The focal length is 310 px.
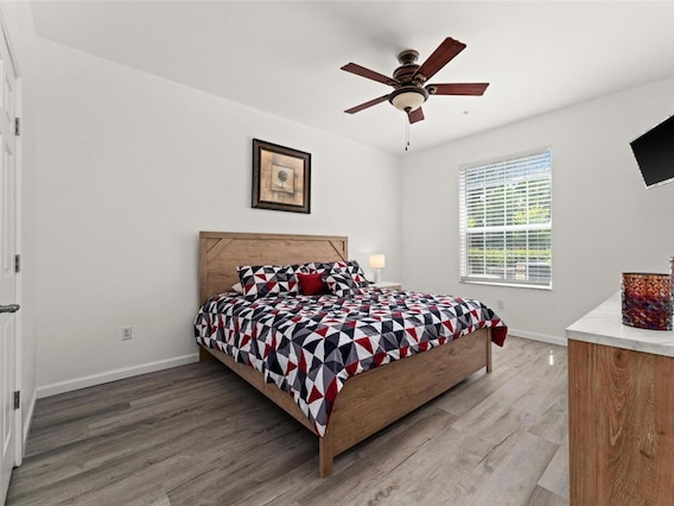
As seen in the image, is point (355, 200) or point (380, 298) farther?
point (355, 200)

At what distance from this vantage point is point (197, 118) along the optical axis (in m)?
3.18

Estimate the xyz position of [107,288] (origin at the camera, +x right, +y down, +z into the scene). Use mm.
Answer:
(-1936, 295, 2694)

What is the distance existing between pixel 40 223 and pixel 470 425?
3.38m

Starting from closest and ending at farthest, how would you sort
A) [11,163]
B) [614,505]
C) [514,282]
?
[614,505]
[11,163]
[514,282]

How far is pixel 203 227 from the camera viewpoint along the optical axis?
3.22m

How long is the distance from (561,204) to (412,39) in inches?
99.7

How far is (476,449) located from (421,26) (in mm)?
2759

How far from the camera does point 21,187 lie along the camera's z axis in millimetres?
1777

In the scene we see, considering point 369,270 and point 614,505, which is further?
point 369,270

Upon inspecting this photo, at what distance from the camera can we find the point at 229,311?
8.50 feet

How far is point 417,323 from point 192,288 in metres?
2.25

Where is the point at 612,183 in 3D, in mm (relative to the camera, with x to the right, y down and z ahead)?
(2830, -712, 3144)

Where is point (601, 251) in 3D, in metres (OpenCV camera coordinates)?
(2.79, -0.02, 3.24)

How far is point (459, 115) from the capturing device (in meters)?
3.66

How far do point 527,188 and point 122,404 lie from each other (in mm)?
4597

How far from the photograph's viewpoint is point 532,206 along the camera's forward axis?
3778 mm

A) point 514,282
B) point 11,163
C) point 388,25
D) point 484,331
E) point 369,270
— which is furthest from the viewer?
point 369,270

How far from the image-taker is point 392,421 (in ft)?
6.13

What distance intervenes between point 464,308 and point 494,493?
1291mm

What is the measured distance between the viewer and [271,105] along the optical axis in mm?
3479

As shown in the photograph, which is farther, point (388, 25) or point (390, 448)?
point (388, 25)

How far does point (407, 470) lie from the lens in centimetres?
157
